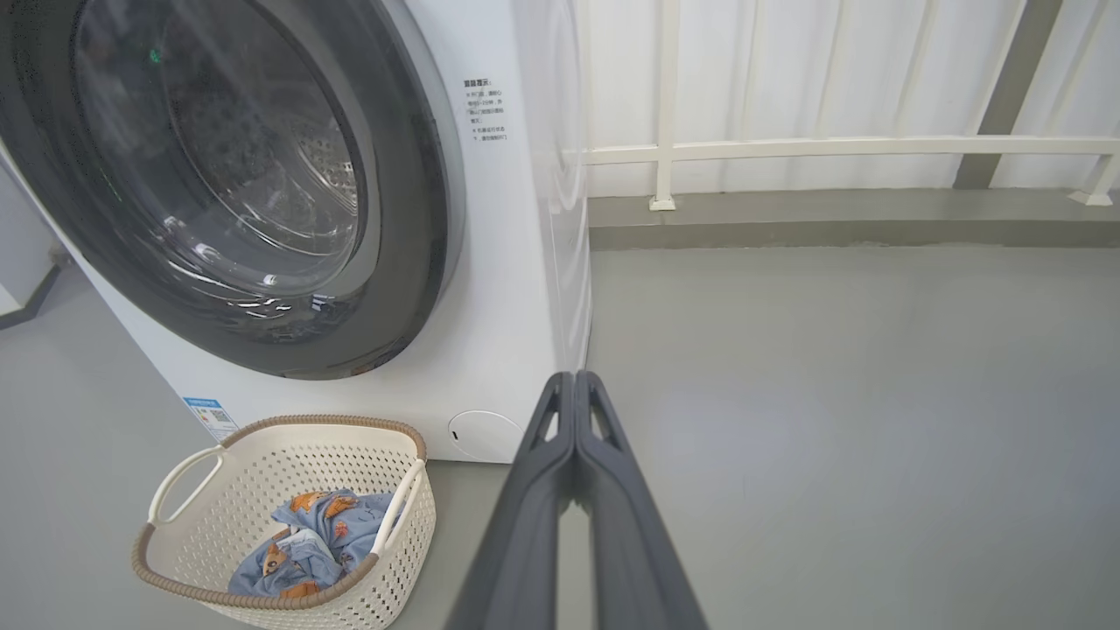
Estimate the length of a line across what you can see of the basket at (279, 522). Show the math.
Physical span ≈ 29.4 cm
Edges: (147, 522), (434, 522)
Span in pixels = 434 − 147 = 287 px
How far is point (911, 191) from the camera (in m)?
1.139
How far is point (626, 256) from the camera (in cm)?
110.7
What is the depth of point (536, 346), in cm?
45.4
